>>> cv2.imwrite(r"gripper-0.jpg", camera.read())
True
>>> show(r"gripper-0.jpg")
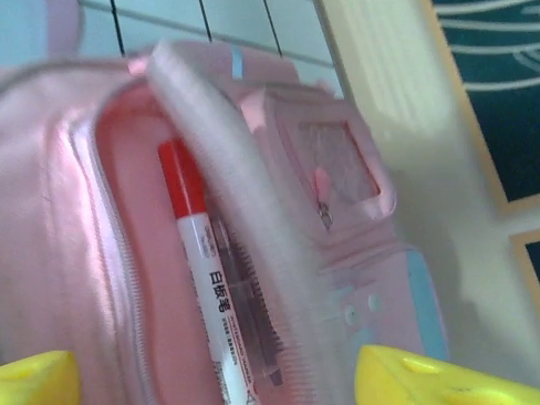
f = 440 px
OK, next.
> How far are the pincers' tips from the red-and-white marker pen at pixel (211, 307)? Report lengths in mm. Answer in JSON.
{"answer_mm": 108}
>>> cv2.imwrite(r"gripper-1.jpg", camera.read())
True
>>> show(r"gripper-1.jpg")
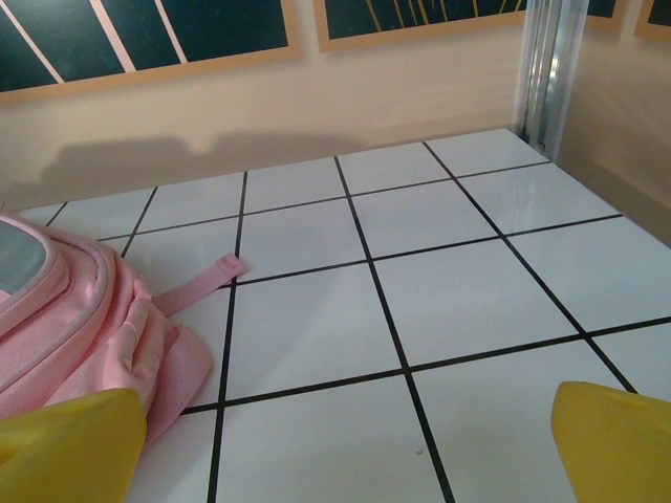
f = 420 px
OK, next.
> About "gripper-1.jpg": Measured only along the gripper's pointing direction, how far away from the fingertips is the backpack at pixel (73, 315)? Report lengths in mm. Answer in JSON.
{"answer_mm": 95}
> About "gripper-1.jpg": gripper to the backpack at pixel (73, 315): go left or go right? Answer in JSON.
{"answer": "left"}
